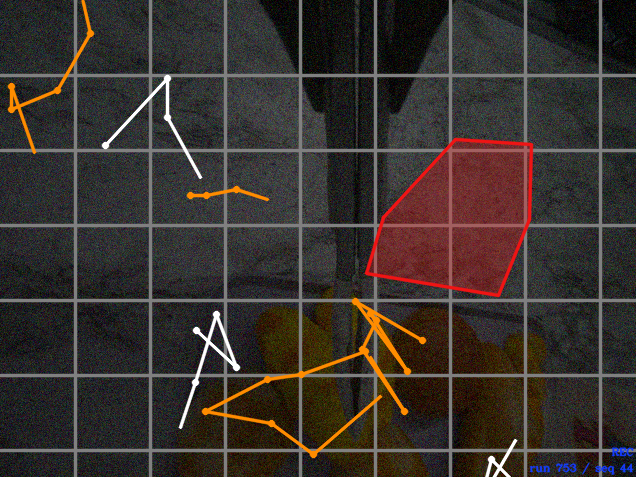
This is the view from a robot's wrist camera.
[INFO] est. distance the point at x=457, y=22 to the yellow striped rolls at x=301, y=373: 38.6cm.
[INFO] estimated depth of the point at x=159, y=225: 22.7cm.
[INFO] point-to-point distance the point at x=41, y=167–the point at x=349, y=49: 24.3cm.
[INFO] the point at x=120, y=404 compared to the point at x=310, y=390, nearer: The point at x=310, y=390.
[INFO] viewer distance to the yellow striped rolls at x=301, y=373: 18.7cm.
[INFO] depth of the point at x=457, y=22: 30.1cm.
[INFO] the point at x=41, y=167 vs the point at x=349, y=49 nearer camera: The point at x=349, y=49.
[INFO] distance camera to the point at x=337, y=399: 18.2cm.
